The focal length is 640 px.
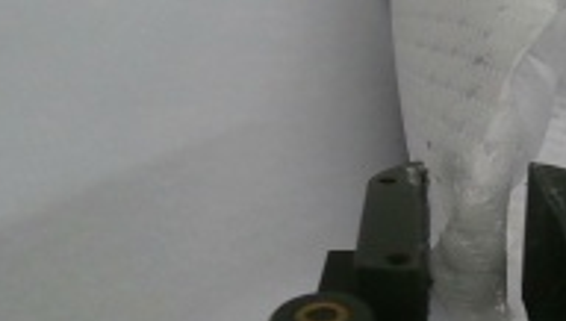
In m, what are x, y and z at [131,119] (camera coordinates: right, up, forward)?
(-0.035, 0.009, 0.164)

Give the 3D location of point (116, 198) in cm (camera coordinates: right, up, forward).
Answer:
(-3.6, -0.9, 15.5)

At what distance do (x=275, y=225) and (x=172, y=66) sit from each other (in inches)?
1.93

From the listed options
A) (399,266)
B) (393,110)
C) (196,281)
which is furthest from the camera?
(393,110)

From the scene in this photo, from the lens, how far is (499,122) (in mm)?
113

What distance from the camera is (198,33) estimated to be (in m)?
0.181

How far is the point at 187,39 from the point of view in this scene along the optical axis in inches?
7.06

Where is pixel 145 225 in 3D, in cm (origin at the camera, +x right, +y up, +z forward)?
(-3.0, -1.5, 15.4)

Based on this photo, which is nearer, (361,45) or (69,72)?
(69,72)

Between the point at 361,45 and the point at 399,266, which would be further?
the point at 361,45

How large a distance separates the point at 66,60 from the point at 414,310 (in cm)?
11.8

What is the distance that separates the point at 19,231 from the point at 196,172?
1.56 inches

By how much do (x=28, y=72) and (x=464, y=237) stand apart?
0.356 ft

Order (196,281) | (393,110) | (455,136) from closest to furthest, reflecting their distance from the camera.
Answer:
(455,136) → (196,281) → (393,110)

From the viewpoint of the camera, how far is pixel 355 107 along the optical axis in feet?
0.610

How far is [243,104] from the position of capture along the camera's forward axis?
17.5 cm

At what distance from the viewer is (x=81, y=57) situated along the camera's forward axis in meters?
0.168

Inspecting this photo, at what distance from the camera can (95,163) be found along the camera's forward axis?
157 millimetres

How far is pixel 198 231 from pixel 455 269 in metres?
0.067

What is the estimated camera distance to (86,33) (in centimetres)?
17.1

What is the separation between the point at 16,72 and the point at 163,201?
0.044m

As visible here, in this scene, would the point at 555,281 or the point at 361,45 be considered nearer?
the point at 555,281

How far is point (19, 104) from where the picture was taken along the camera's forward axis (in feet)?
0.520
